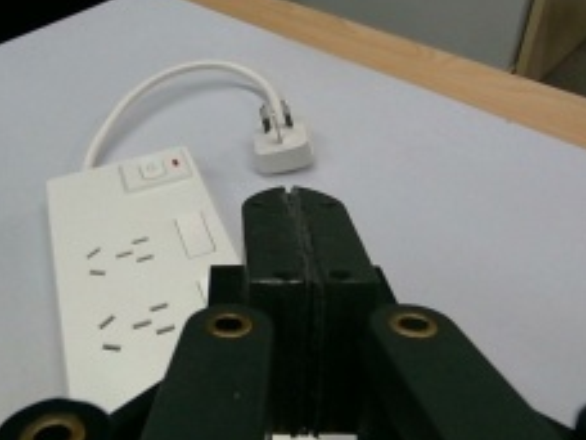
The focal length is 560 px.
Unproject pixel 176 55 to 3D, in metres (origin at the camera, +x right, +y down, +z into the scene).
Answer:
(-0.100, -0.140, 0.463)

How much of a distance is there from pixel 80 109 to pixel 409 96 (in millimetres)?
243

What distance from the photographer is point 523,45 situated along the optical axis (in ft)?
4.642

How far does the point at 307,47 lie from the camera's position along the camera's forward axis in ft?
1.529

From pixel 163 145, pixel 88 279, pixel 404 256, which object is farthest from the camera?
pixel 163 145

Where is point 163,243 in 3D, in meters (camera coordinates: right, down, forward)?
(-0.064, 0.011, 0.269)

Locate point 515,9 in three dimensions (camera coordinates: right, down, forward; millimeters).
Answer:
(528, -505, 1366)

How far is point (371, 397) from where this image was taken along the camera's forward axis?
7.4cm

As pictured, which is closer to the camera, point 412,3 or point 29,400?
point 29,400

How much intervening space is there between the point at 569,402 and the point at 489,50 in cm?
138.1

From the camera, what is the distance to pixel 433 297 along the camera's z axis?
277 millimetres

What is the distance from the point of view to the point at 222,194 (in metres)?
0.332

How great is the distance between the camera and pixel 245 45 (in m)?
0.472

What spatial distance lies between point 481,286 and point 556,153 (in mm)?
126

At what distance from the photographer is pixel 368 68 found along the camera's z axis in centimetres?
47.4

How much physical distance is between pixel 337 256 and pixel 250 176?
266 mm

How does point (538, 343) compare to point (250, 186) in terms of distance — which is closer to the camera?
point (538, 343)

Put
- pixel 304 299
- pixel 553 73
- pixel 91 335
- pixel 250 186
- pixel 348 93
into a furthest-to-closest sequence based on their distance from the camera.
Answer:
pixel 553 73 > pixel 348 93 > pixel 250 186 > pixel 91 335 > pixel 304 299

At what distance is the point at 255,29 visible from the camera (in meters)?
0.493

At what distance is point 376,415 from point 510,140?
1.083ft

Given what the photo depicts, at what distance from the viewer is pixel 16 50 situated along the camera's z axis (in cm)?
47.9

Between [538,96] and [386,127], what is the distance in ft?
0.460

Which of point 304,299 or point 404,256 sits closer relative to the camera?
point 304,299
